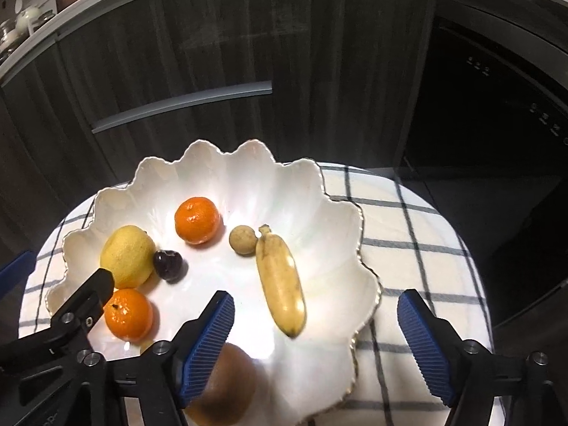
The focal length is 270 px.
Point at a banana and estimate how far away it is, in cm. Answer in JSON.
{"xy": [280, 285], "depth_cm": 19.9}
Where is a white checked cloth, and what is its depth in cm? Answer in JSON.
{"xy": [419, 244], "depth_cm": 25.9}
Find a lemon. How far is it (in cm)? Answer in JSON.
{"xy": [127, 255], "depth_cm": 18.5}
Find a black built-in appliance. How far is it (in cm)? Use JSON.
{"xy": [504, 184], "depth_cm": 39.8}
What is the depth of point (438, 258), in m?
0.249
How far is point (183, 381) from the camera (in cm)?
6.2
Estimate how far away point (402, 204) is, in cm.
29.2
